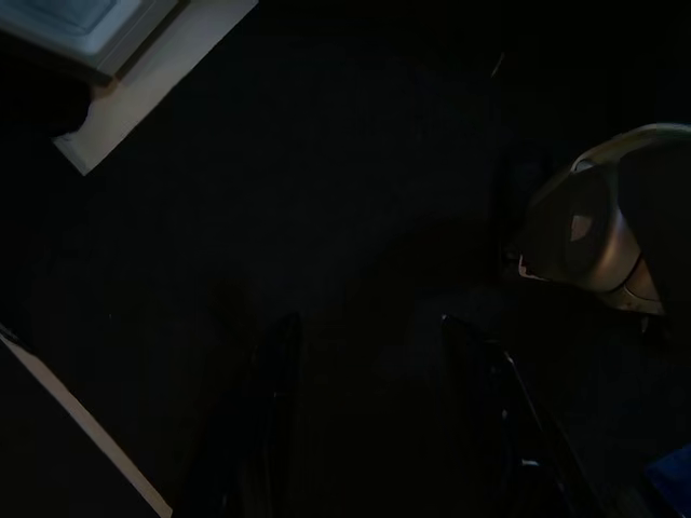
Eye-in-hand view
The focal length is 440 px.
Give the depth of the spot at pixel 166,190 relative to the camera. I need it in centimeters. 60.3 centimeters.
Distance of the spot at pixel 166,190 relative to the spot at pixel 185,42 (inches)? 7.7 inches.
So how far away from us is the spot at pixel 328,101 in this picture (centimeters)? 57.3 centimeters.
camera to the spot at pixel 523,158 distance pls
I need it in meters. 0.544 meters.
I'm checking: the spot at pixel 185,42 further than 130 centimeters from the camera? No.
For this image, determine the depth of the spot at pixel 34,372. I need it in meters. 0.596 meters.
